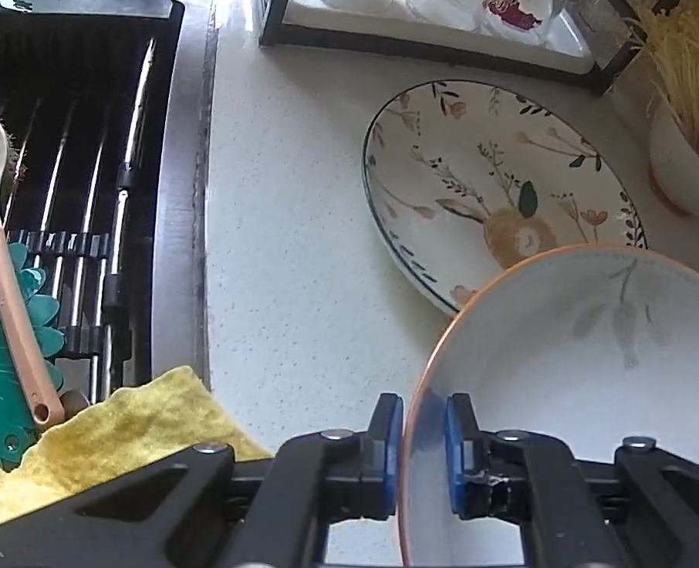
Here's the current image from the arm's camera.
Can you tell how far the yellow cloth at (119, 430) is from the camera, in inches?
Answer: ~8.8 inches.
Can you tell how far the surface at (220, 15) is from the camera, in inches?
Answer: ~14.1 inches.
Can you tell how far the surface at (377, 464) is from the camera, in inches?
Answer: ~4.0 inches.
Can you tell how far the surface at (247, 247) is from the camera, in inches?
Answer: ~11.0 inches.
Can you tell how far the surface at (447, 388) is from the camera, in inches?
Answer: ~6.5 inches.
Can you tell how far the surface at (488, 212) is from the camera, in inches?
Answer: ~12.9 inches.
